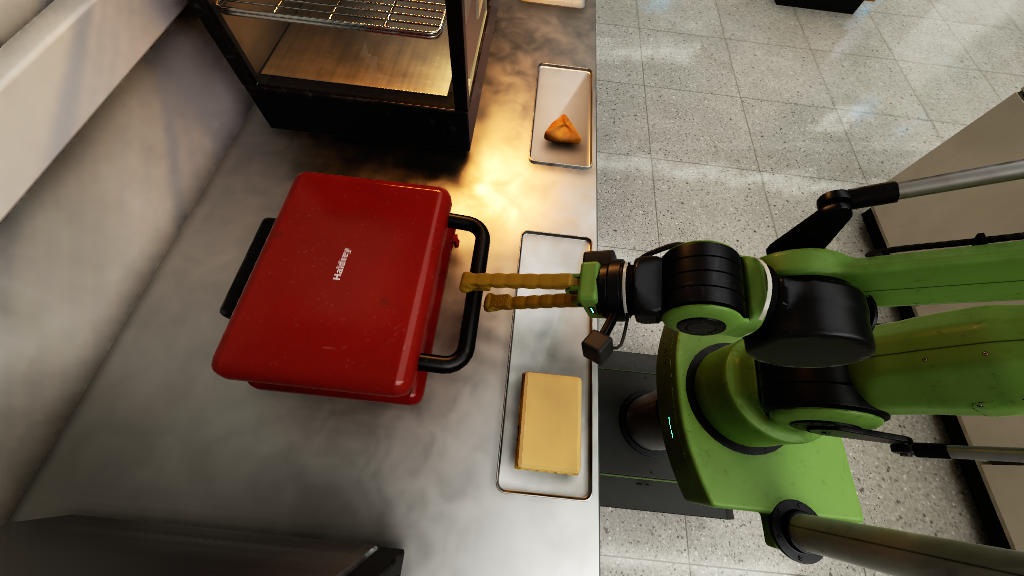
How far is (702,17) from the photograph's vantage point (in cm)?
259.4

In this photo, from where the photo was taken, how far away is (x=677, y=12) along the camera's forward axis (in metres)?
2.602

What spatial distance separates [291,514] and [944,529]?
207.4 cm

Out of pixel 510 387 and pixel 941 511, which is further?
pixel 941 511

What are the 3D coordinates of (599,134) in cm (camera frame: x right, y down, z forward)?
(48.8, -85.6, 202.6)

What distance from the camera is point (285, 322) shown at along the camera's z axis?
42.1 centimetres

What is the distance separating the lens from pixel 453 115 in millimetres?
622

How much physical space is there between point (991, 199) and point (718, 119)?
1.184 m

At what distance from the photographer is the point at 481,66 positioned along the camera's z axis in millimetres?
718

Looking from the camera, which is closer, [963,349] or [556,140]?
[963,349]

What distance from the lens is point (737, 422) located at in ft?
1.929

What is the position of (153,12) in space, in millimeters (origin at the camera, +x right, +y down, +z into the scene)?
(-478, -367, 484)

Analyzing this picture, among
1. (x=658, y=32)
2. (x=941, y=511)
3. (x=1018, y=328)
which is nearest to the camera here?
(x=1018, y=328)

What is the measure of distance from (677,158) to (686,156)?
2.26 inches

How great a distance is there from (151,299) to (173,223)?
0.424 feet

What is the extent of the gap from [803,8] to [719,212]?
2247 millimetres

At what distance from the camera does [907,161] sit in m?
2.087

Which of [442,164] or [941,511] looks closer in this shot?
[442,164]

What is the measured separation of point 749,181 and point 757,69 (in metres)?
1.014

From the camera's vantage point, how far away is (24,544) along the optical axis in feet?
1.002

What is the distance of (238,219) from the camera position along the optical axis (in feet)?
2.014

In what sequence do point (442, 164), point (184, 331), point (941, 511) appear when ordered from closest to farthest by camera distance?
point (184, 331), point (442, 164), point (941, 511)

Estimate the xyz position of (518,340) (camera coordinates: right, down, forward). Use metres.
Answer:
(0.010, 0.080, 0.551)
